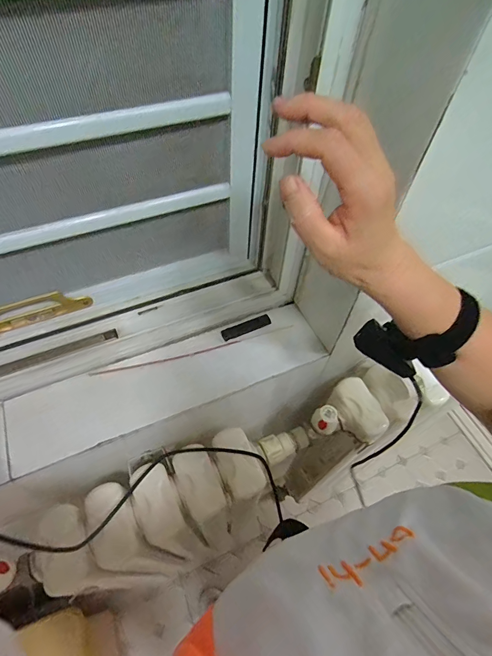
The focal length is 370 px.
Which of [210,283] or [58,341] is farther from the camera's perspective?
[210,283]

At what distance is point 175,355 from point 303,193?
37.8 centimetres

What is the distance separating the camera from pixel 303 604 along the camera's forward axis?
22.6cm

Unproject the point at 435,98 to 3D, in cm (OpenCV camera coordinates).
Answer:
(15.3, -18.6, 29.6)

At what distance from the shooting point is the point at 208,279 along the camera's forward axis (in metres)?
0.575

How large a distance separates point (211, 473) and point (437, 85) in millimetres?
487

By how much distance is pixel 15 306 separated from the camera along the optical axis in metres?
0.473

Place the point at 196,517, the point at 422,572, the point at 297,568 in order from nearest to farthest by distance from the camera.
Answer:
the point at 422,572 → the point at 297,568 → the point at 196,517

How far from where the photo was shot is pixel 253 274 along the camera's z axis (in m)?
0.591

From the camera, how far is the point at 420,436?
4.731ft

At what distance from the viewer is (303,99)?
0.235 meters

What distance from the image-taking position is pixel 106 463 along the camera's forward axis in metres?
0.547

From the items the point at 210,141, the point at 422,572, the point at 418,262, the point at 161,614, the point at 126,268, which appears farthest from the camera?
the point at 161,614

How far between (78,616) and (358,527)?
0.741 m

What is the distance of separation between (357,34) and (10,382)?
55.0 cm

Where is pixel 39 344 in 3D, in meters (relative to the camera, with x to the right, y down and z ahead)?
(-0.290, 0.023, 0.513)

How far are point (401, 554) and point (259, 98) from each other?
0.425 metres

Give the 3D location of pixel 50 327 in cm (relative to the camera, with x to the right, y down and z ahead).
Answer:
(-27.0, 0.0, 50.6)

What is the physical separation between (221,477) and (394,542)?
290mm

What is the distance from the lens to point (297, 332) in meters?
0.572

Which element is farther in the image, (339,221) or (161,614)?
(161,614)

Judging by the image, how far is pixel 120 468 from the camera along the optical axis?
0.551 metres
